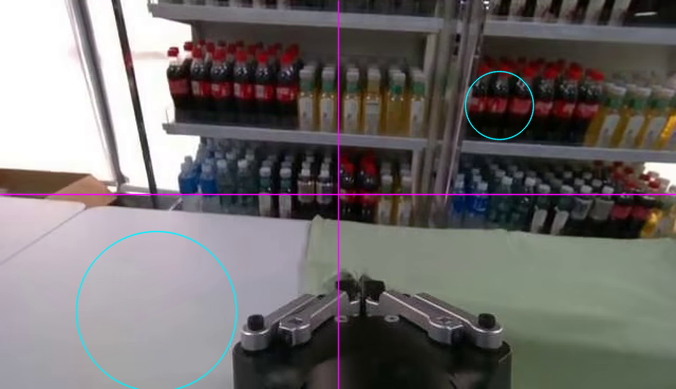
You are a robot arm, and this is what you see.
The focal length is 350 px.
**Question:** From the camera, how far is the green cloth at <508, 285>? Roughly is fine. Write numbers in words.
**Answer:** forty centimetres

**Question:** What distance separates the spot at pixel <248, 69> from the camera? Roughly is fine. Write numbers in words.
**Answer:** one hundred ten centimetres

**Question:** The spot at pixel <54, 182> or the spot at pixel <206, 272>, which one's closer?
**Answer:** the spot at pixel <206, 272>

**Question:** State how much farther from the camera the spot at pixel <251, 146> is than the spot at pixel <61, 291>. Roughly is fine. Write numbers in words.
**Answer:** one hundred five centimetres

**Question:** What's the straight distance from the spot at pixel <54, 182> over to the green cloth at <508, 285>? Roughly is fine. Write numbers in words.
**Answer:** two hundred thirty-two centimetres

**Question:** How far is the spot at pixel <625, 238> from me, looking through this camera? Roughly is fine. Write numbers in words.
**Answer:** one hundred twenty-six centimetres

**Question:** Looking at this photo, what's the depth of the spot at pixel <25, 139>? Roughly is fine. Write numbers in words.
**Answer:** one hundred ninety-two centimetres

